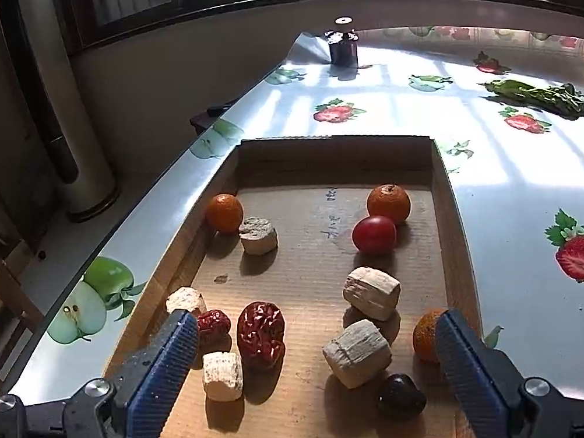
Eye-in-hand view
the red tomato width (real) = 0.033 metres
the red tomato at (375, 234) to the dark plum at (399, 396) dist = 0.119 metres
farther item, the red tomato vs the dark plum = The red tomato
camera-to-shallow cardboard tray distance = 0.237 metres
